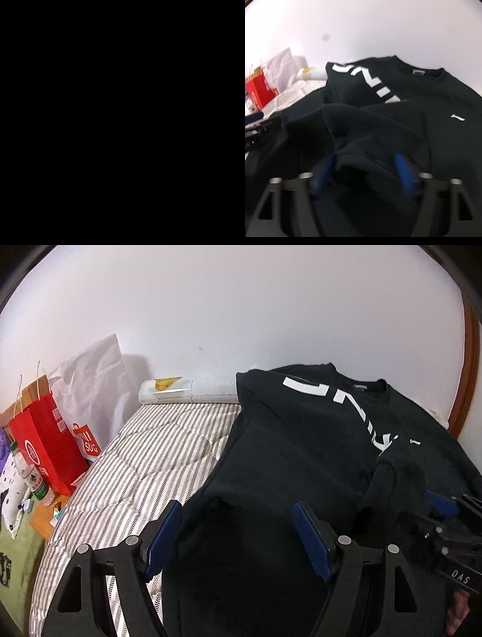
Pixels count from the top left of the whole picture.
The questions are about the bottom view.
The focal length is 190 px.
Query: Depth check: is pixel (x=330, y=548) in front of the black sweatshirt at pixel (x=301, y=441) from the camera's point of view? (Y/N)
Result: Y
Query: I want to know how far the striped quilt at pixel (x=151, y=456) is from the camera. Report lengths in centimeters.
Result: 22.5 cm
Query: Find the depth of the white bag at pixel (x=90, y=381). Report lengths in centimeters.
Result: 27.0 cm
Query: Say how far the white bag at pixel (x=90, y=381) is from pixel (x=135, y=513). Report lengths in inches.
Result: 12.2 in
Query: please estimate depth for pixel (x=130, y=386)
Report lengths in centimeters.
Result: 34.5 cm
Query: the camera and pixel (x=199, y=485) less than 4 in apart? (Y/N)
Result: N
